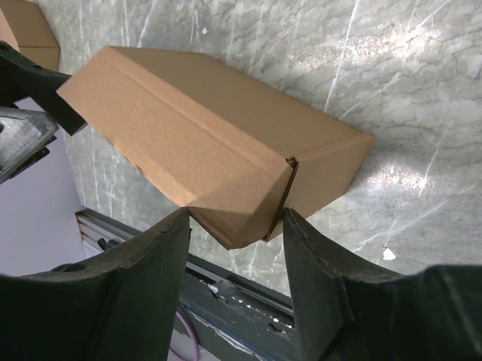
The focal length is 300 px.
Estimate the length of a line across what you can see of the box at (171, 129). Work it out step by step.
Physical size ≈ 19.6 cm
Opposite edges: (68, 80), (326, 204)
Size in the image = √((326 − 68)² + (204 − 80)²) = 286 px
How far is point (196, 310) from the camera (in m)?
0.416
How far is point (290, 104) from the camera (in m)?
0.210
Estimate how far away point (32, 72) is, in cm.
26.3
